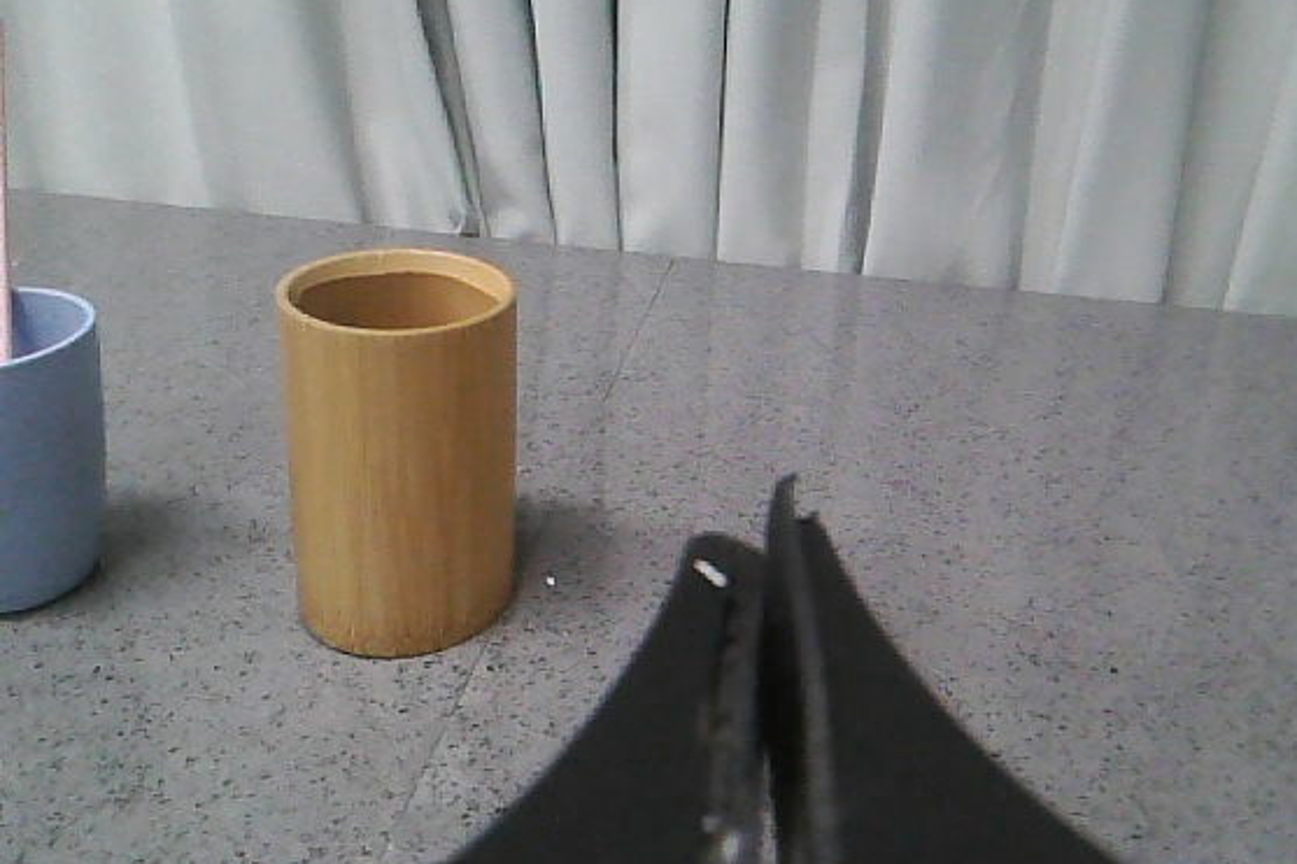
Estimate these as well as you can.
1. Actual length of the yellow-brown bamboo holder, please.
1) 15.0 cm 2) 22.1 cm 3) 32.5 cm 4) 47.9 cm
1
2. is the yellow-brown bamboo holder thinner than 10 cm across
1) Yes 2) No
1
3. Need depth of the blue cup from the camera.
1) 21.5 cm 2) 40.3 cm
2
